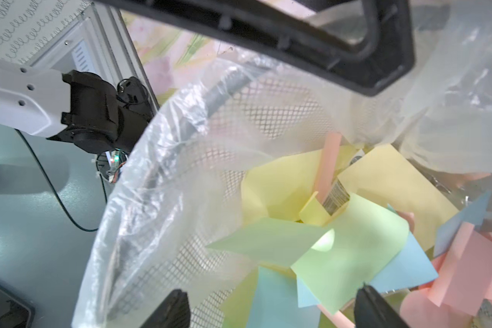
Operator: State the lateral offset of the pale yellow sticky note @ (381,177) with respect to the gripper tips.
1) right: 0.09 m
2) left: 0.09 m
Robot: 1
Operator: How far ahead of the fingertips is the pale yellow sticky note @ (381,177), measured along the gripper's pointing direction?
1) 0.08 m
2) 0.11 m
3) 0.06 m
4) 0.04 m
Robot: 2
